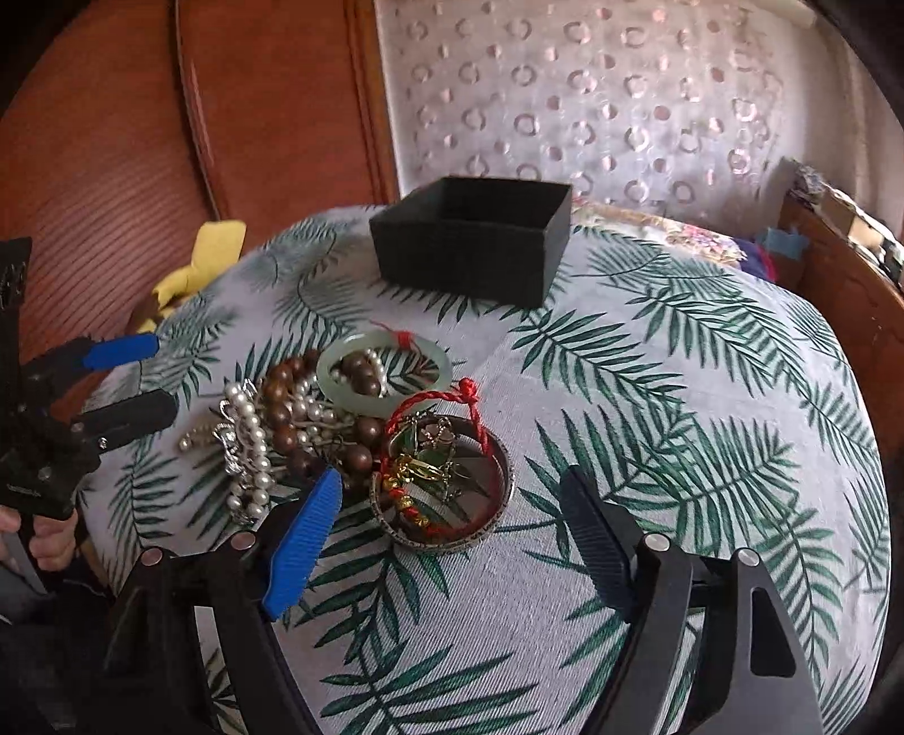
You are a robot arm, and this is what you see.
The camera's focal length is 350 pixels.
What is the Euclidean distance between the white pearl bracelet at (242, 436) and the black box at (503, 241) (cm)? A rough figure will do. 18
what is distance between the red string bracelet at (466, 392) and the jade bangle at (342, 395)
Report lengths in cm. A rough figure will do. 6
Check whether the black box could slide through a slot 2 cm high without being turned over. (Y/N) N
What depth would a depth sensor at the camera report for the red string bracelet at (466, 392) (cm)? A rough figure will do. 15
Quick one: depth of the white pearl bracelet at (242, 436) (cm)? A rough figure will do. 15
